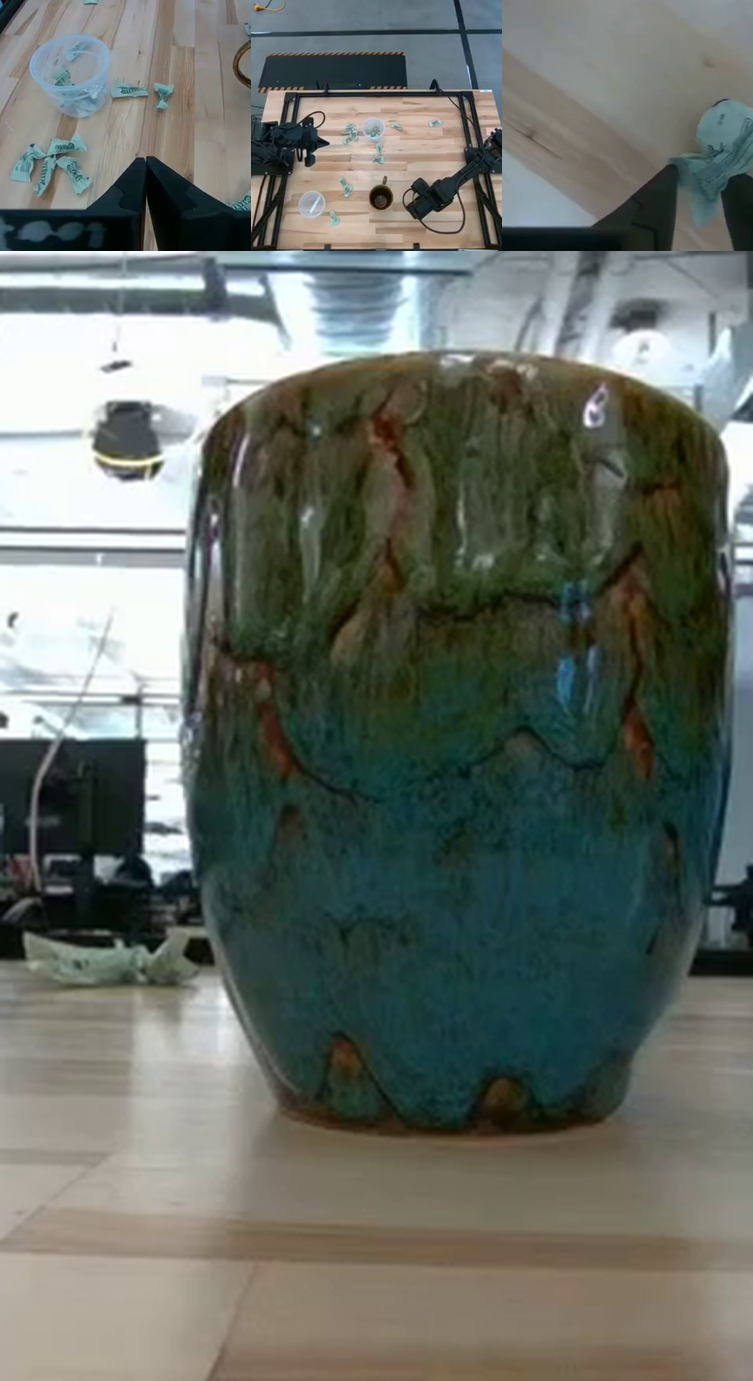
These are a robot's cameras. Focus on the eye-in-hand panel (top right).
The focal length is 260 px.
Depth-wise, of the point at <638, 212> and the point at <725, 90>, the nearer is the point at <638, 212>.
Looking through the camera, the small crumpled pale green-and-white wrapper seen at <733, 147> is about 83 mm away.
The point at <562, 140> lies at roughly 114 mm from the camera.
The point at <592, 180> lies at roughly 114 mm from the camera.
